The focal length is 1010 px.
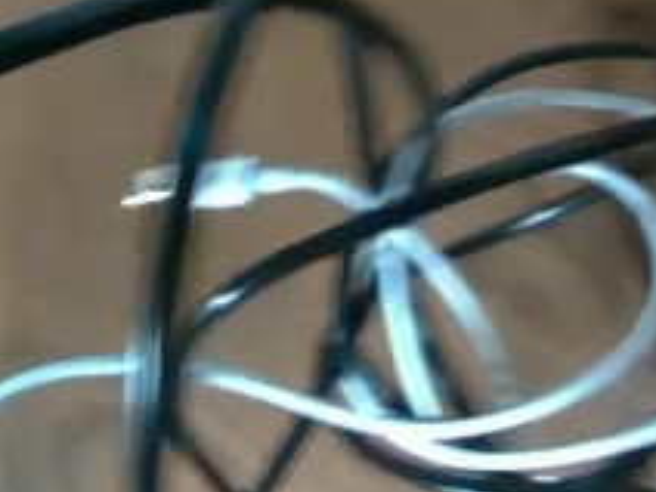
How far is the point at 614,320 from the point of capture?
22.5cm

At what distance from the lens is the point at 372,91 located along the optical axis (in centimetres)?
29.7

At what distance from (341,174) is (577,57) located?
8.8cm

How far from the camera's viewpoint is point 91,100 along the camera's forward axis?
1.411 ft

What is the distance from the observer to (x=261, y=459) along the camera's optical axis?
0.317 m

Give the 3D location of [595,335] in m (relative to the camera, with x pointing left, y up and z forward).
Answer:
(-0.063, -0.021, 0.228)

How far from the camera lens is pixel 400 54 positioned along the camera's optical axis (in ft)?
0.921

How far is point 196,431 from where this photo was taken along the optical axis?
0.345 meters

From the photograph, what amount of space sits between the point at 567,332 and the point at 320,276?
93mm

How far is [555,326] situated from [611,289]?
18 mm

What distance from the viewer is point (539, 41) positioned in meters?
0.252

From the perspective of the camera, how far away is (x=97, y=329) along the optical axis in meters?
0.404

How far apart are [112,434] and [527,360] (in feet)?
0.651

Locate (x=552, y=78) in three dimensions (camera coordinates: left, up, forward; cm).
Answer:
(-5.6, 4.2, 24.7)

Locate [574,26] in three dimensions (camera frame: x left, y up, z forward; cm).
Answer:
(-6.1, 5.4, 24.4)

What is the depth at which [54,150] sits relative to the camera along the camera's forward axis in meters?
0.450
